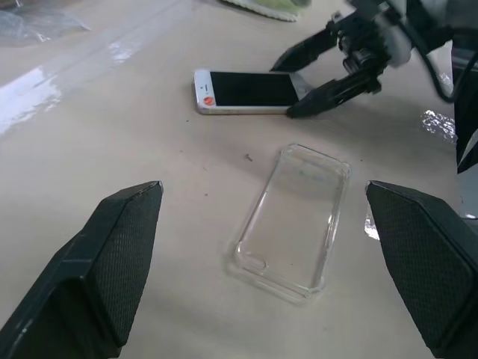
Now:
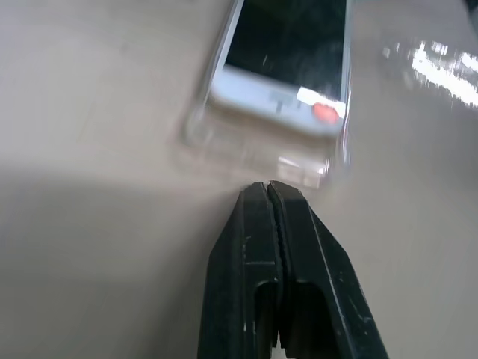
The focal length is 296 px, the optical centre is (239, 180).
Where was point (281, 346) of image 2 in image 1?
out of view
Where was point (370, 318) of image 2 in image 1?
on the gripper
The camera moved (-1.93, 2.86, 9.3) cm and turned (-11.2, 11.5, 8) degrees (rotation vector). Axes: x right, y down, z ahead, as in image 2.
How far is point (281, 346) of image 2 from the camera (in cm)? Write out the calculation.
Match in image 1: out of view, so can't triangulate
Depth by eye ≈ 6.5 cm
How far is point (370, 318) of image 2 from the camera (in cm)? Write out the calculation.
Match in image 1: it moves with the camera, so can't triangulate
Depth by eye ≈ 5.3 cm
